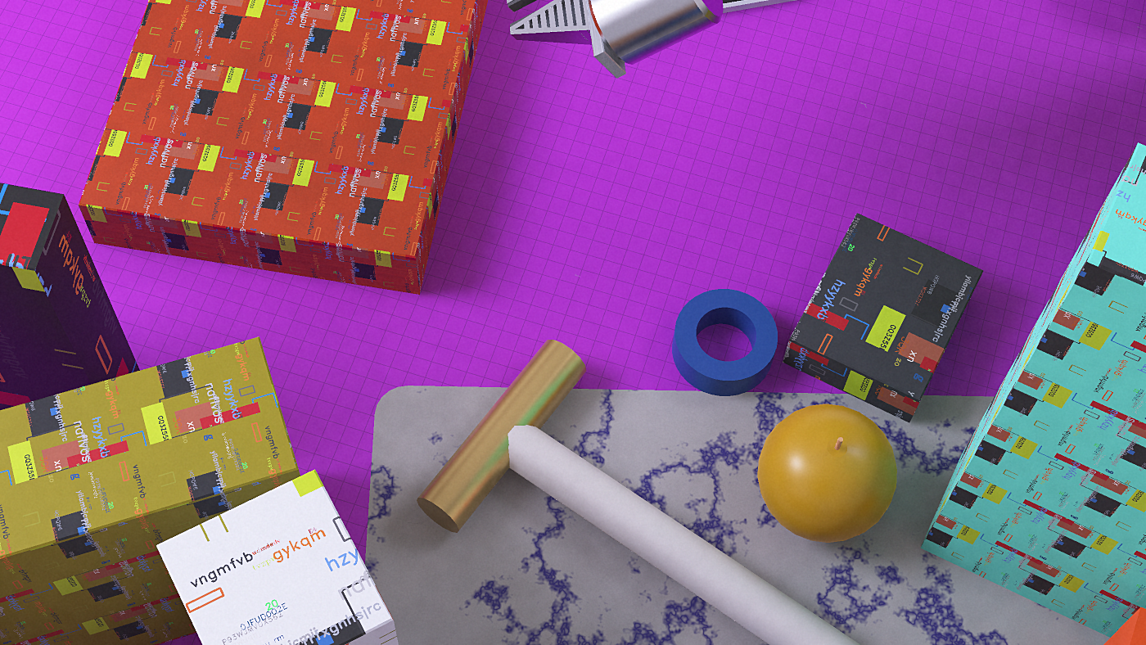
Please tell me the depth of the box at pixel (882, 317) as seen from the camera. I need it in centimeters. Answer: 93.0 cm.
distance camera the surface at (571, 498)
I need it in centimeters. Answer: 88.8 cm.
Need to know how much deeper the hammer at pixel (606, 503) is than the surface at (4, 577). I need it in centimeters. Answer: 14.2 cm.
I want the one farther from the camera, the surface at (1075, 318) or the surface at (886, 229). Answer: The surface at (886, 229).
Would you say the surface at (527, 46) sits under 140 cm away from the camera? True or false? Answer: True.
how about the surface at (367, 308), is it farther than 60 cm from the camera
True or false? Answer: True.
